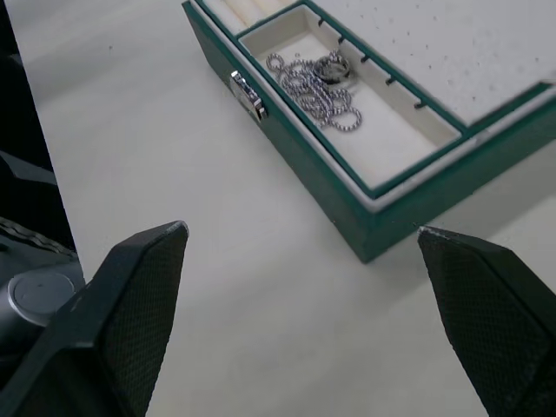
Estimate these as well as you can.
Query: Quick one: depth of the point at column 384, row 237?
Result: Approximately 16.5 cm
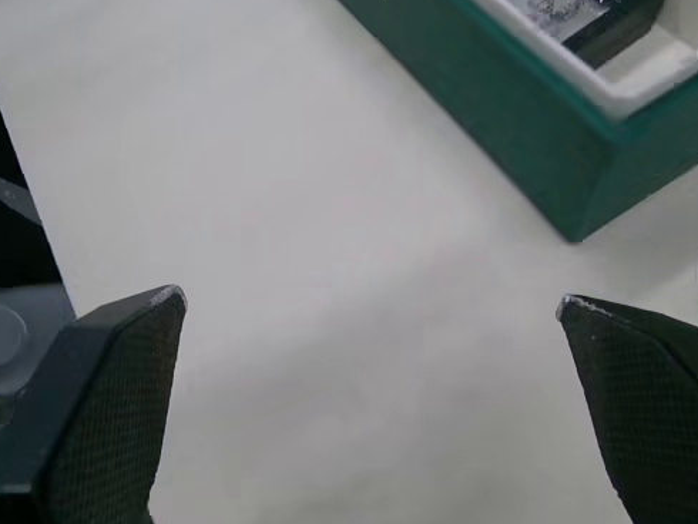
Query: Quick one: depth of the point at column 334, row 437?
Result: Approximately 15.9 cm
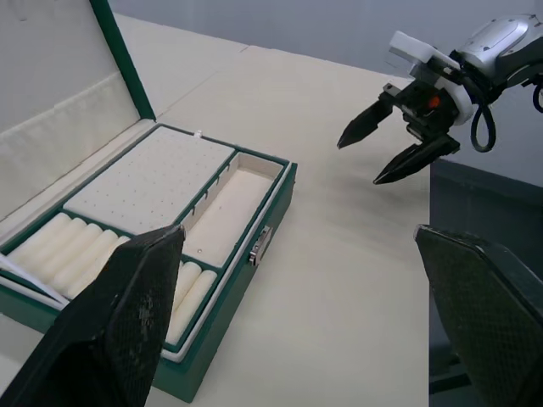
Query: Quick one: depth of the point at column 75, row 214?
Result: Approximately 27.0 cm
